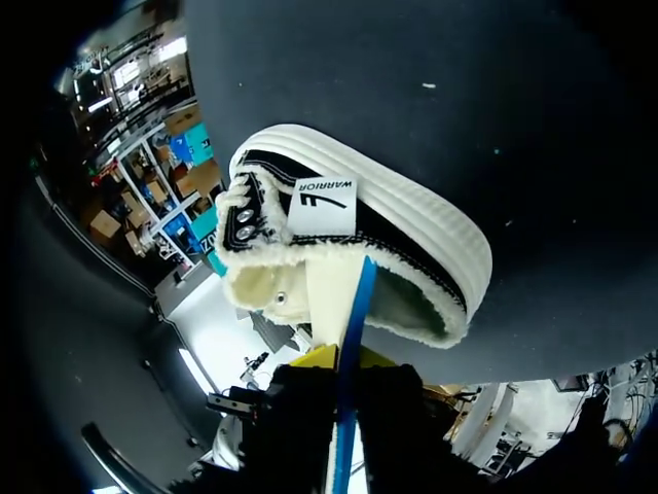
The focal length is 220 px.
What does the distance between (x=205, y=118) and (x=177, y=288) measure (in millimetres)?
4049

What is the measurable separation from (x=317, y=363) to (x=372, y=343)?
0.35 metres

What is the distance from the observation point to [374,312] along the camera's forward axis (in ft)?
0.43

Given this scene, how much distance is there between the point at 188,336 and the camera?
297.3 centimetres

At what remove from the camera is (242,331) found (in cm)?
317.1

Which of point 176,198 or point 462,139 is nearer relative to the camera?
point 462,139

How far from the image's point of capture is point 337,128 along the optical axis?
0.416 ft

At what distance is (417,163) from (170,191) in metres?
2.94

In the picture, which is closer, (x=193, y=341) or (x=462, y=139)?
(x=462, y=139)

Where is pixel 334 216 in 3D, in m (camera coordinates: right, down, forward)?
(-0.004, -0.021, 0.100)

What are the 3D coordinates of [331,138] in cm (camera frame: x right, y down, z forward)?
(-0.8, -8.7, 13.4)

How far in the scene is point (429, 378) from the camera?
30.5 centimetres

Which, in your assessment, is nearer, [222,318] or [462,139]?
[462,139]

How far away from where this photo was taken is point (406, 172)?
0.12 meters

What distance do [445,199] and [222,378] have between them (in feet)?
12.62

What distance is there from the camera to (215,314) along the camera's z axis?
10.602ft

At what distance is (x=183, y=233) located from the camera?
8.291 feet

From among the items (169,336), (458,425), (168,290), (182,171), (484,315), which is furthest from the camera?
(168,290)

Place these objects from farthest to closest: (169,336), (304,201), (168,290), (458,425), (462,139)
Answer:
(168,290)
(169,336)
(458,425)
(304,201)
(462,139)

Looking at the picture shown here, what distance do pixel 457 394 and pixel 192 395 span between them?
3824 mm

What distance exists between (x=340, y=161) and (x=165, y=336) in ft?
14.37

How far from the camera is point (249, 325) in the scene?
3240mm

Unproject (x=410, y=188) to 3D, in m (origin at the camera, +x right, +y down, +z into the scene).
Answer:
(0.036, -0.039, 0.106)
